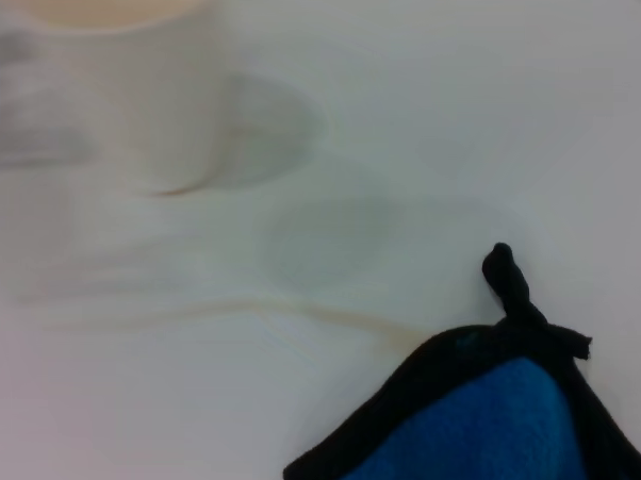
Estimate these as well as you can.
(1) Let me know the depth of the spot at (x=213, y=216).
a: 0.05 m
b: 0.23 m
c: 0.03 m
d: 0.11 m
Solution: b
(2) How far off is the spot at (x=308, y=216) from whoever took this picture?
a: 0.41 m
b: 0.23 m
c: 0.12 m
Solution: b
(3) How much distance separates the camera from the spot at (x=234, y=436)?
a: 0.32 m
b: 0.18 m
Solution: b
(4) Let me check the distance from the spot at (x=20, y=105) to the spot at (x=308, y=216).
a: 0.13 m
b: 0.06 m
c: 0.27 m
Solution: a
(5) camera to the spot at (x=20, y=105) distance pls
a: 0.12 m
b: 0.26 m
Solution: b
